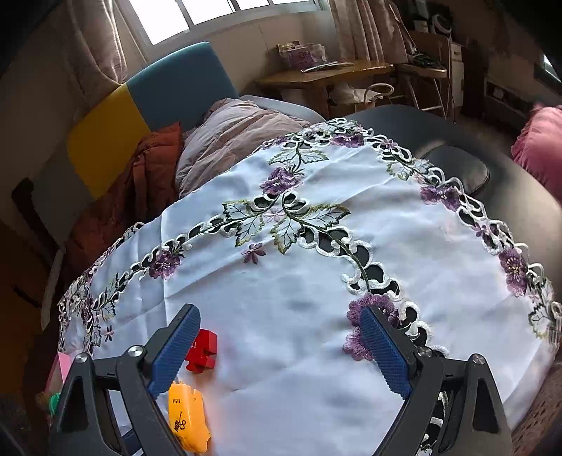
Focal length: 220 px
In terms of depth, which comes first from the camera: the surface at <158, 151> or the surface at <255, 245>?
Answer:
The surface at <255, 245>.
Of the surface at <363, 254> and the surface at <163, 265>, which lies nearer to the camera?
Answer:
The surface at <363, 254>.
Please verify whether the lens is less than 81 millimetres from the surface at <303, 368>. Write 1 for yes and 0 for no.
Answer:
0
how far away is the surface at <316, 219> from the surface at <303, 368>
A rough figure will do. Write numbers in words.
Answer:
One hundred fifty-eight millimetres.
Say the depth of the surface at <316, 219>. A rough figure will do. Write numbers in words.
Answer:
Two hundred forty-three millimetres.
Please tell me the depth of the surface at <291, 268> as seen from the camera. A rough figure will do. Write numbers in words.
Answer:
Two hundred sixteen millimetres.
Give me the direct distance from the surface at <291, 268> to the surface at <363, 254>. A rough figure will do. Write numbers in words.
Answer:
Seventy-four millimetres.
